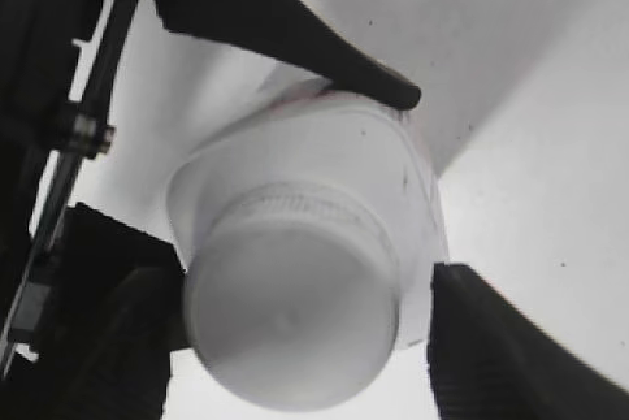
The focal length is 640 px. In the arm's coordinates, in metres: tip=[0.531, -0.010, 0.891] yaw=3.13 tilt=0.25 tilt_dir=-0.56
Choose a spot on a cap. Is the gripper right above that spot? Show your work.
Cap: pixel (293, 328)
Where the gripper would land: (301, 314)
Gap right in the image ≈ 0.001 m
Gap up in the image ≈ 0.002 m
Image right, in the arm's axes = (cos(yaw), sin(yaw)) = (cos(3.13), sin(3.13)) = (-1.000, 0.012)
Image up, in the arm's axes = (-sin(yaw), cos(yaw)) = (-0.012, -1.000)
Move = gap right * image right + gap up * image up = 0.001 * (-1.000, 0.012) + 0.002 * (-0.012, -1.000) = (-0.001, -0.002) m
New position = tip + move = (0.531, -0.010) + (-0.001, -0.002) = (0.530, -0.012) m
Length of the move = sqrt((-0.001)^2 + (-0.002)^2) = 0.002 m
Lined up (within 0.02 m)? 0.002 < 0.02, so yes
